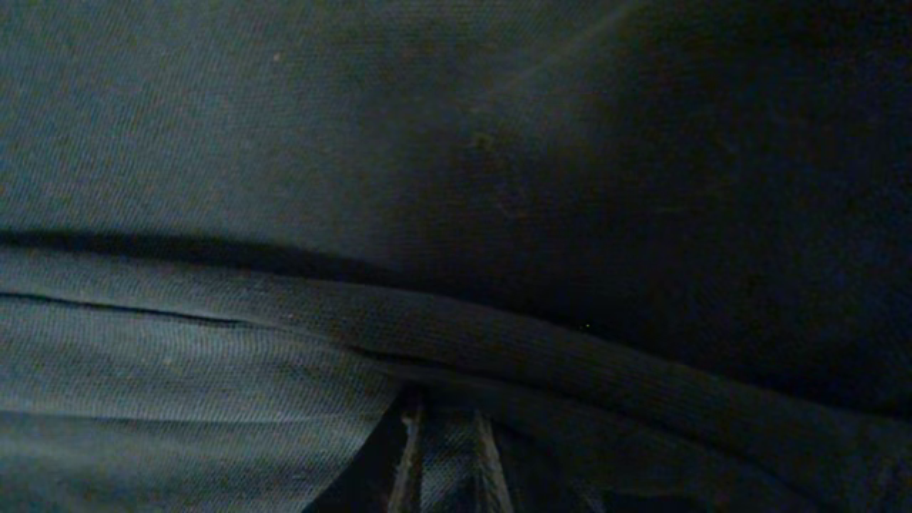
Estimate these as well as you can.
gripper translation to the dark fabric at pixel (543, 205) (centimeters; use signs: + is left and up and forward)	[-1.8, +4.2, +1.4]
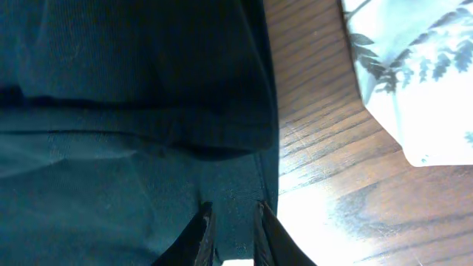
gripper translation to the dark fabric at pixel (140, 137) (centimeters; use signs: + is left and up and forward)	[+4.7, +1.9, +3.6]
